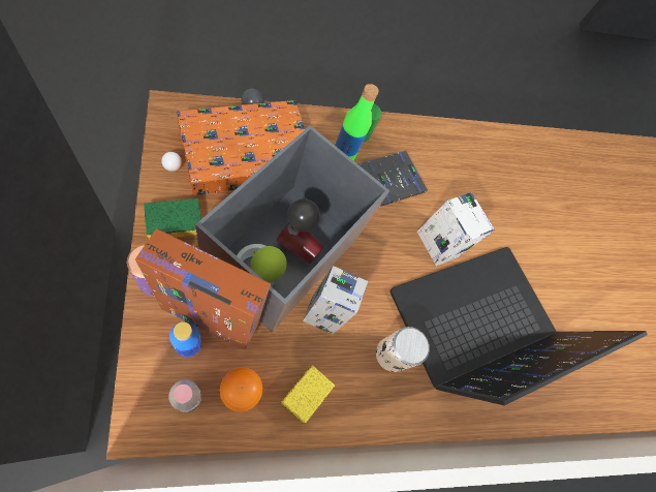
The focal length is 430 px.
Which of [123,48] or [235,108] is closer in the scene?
[235,108]

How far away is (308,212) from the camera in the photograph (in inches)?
33.43

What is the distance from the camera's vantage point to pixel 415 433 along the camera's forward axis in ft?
2.872

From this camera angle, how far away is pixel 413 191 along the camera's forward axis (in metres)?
1.095

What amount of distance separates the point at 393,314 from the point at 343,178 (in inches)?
12.66

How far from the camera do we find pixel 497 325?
99.8cm

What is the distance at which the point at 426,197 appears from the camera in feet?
3.636

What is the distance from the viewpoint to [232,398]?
2.501 ft

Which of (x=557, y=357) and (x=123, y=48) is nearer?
(x=557, y=357)

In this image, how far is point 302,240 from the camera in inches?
36.09

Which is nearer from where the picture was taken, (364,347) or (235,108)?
(364,347)

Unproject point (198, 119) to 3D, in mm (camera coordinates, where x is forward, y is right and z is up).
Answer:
(988, -296, 289)

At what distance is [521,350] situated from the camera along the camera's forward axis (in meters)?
0.961

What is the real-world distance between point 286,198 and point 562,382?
2.468 ft

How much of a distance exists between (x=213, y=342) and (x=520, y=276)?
73.2cm

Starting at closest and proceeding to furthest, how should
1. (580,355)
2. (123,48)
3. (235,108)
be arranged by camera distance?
(580,355) → (235,108) → (123,48)

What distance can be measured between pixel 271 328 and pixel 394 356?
0.815 ft

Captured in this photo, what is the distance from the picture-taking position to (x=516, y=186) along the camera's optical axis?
118.6cm

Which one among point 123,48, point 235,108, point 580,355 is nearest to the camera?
point 580,355

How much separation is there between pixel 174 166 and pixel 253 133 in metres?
0.196

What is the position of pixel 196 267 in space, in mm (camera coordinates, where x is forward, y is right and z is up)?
(623, -191, -31)

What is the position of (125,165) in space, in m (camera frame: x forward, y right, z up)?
(1.890, -0.896, 0.353)

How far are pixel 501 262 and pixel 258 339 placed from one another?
0.612 meters
